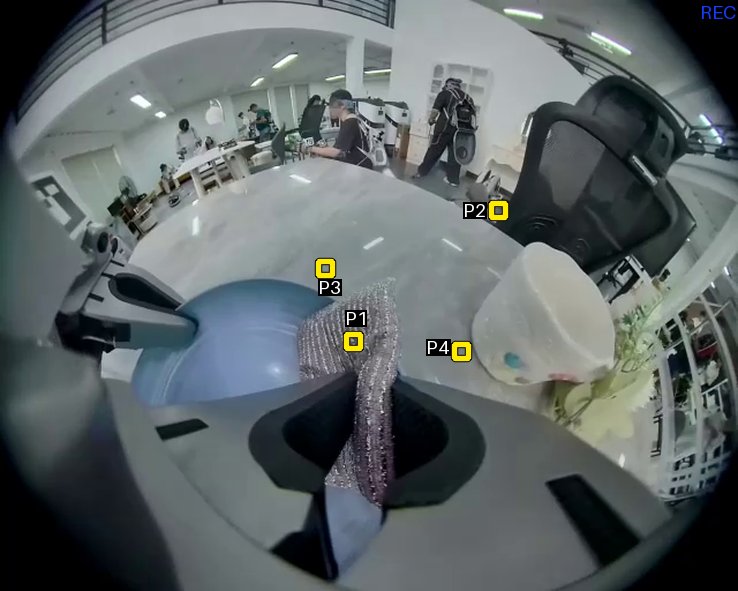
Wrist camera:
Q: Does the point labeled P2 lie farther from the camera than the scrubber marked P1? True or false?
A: true
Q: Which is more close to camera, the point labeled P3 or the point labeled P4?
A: point labeled P4
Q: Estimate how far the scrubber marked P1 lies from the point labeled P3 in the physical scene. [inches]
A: 4.3
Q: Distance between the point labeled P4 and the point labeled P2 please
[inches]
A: 107.8
